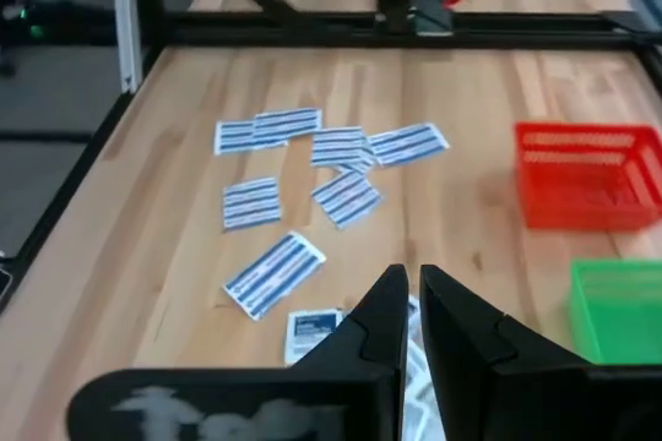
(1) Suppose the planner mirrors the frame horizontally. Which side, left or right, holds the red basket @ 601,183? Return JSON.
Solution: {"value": "left"}
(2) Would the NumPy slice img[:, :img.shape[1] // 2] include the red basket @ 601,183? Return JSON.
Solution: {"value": "no"}
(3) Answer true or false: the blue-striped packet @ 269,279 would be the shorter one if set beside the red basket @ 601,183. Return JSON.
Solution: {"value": "true"}
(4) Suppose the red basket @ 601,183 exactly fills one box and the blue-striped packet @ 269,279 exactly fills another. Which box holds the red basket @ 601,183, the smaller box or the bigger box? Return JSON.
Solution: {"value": "the bigger box"}
